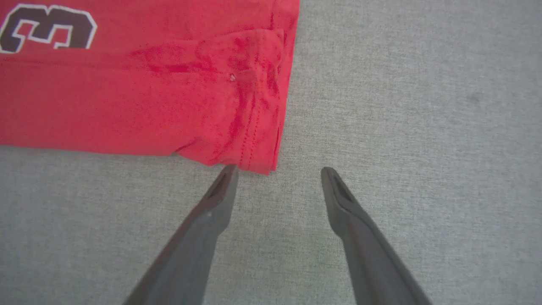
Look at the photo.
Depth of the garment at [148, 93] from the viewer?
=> The garment at [148, 93] sits about 13.0 centimeters away.
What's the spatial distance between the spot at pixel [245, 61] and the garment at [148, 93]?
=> I'd say 6.4 centimeters.
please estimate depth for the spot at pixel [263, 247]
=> It's about 12.9 centimeters away.
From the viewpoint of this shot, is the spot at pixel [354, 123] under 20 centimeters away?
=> Yep
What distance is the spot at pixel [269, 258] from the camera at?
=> I'd say 12.9 centimeters.
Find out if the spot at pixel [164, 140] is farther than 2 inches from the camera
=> Yep
